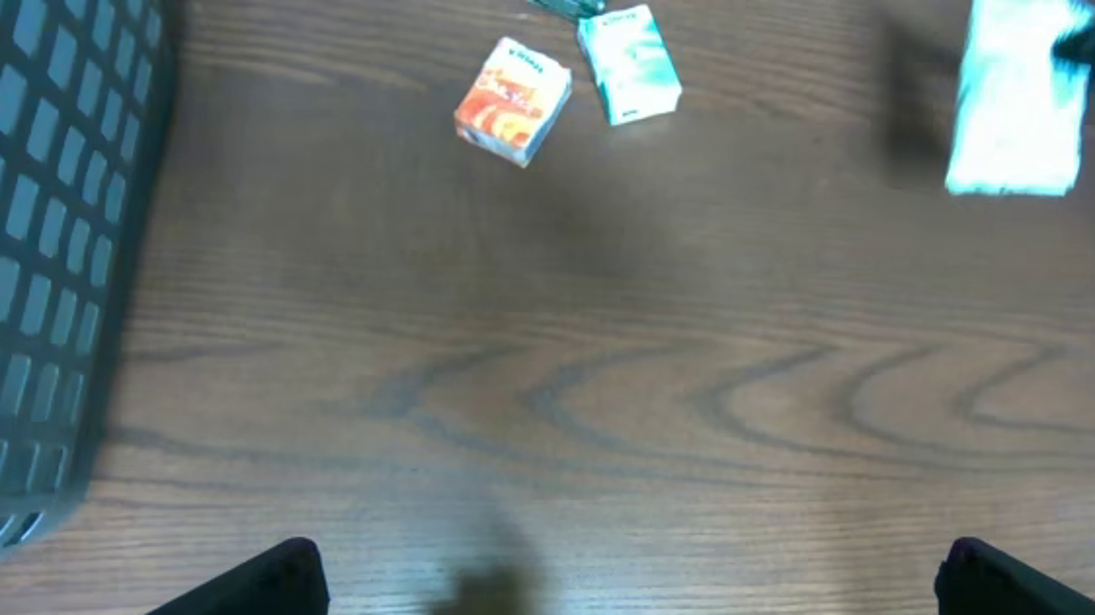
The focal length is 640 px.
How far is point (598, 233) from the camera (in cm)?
43.8
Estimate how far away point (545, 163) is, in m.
0.44
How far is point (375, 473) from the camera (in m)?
0.38
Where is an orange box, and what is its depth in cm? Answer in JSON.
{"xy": [518, 94], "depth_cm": 41.8}
